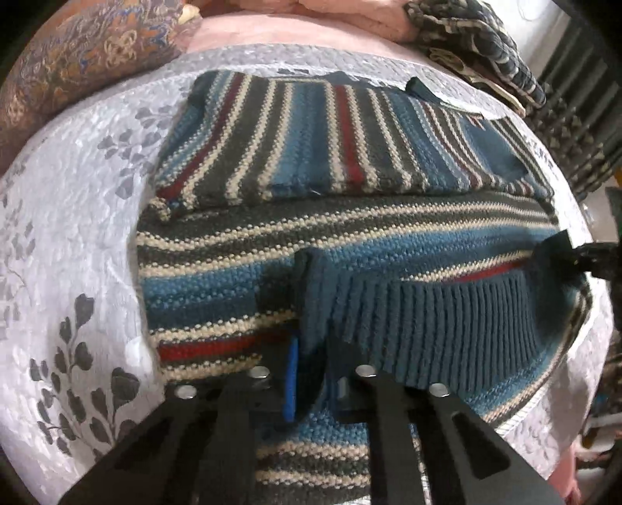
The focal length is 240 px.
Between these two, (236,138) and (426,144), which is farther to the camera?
(426,144)

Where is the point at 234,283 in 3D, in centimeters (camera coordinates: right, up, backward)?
(-4.2, -1.1, -12.9)

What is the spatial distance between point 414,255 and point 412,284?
0.088 feet

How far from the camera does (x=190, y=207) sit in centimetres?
13.4

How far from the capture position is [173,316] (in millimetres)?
115

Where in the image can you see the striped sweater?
(311, 241)

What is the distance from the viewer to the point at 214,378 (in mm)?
109

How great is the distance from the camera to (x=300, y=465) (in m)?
0.096

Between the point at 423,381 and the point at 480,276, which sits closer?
the point at 423,381

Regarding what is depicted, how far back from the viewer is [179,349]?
0.359 feet

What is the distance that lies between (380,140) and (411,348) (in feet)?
0.538

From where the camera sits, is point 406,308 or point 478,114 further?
point 478,114

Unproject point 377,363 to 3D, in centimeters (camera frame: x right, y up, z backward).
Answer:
(3.6, -5.3, -11.8)

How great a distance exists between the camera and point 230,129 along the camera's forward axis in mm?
160

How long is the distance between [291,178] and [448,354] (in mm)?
149

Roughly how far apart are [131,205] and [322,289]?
0.541 feet

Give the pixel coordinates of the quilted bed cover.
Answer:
(78, 233)

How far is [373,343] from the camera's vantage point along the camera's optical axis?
0.399ft

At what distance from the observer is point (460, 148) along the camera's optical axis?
20.6 cm
